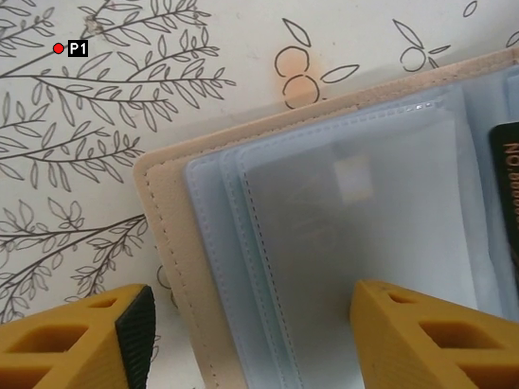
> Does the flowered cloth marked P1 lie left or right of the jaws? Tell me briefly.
Looks like left.
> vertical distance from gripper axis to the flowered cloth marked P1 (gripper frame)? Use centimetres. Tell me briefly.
Around 5.8 centimetres up, I think.
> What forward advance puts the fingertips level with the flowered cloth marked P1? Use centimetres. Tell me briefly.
The flowered cloth marked P1: 2.2 centimetres.
